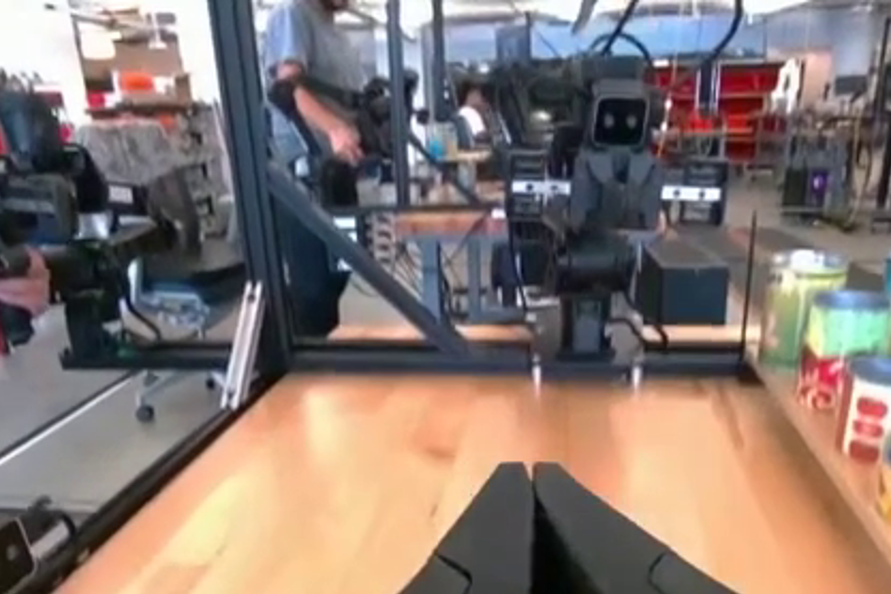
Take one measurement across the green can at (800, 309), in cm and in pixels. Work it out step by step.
True size ≈ 10.6 cm
Endpoints: (788, 366), (813, 251)
Apparent size = √((813 − 788)² + (366 − 251)²) = 118 px
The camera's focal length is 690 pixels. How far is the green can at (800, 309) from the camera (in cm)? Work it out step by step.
Depth = focal length × true size ÷ apparent size = 690 × 10.6 ÷ 118 = 62.0 cm
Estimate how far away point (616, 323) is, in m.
0.811
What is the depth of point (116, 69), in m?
4.238
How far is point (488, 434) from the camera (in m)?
0.642
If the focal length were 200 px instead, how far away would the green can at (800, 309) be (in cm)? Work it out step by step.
Depth = focal length × true size ÷ apparent size = 200 × 10.6 ÷ 118 = 18.0 cm
